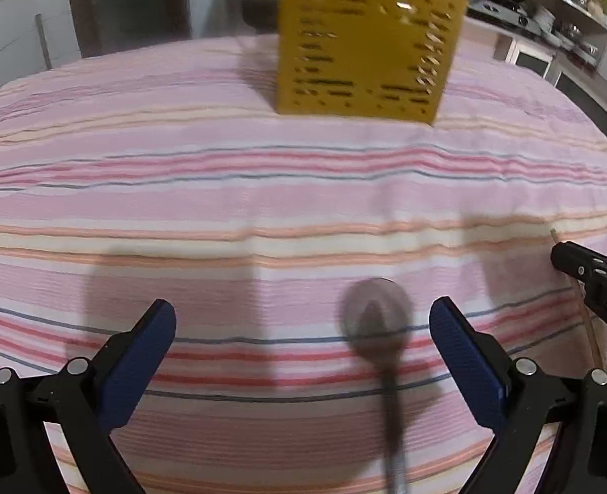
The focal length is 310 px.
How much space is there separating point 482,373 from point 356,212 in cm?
13.2

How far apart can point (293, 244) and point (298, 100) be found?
141 millimetres

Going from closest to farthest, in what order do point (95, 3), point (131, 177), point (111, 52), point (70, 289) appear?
1. point (70, 289)
2. point (131, 177)
3. point (95, 3)
4. point (111, 52)

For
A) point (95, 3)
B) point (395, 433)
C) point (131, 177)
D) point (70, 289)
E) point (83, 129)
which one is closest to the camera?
point (395, 433)

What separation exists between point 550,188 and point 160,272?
0.323 metres

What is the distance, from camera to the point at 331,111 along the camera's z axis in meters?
0.252

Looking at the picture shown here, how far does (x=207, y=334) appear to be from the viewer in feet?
0.463

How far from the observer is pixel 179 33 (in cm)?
119.4

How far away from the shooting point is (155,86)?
269 millimetres

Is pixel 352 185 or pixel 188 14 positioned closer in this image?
pixel 352 185

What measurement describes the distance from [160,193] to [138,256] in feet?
0.160

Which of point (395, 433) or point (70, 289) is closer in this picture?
point (395, 433)

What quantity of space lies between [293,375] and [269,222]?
89mm

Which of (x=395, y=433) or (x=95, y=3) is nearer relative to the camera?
(x=395, y=433)

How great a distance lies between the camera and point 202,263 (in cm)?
16.3

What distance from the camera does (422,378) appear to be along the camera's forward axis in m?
0.133

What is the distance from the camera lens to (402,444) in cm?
11.4

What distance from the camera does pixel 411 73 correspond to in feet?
0.729

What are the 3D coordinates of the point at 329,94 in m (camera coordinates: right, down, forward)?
(0.023, -0.128, 0.240)

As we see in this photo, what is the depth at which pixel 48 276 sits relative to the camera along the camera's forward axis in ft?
0.472

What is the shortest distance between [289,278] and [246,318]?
0.102 ft

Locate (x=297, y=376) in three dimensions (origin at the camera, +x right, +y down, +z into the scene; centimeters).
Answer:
(-0.3, 5.9, 13.3)

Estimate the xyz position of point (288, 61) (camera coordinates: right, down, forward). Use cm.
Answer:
(-1.2, -14.5, 21.3)
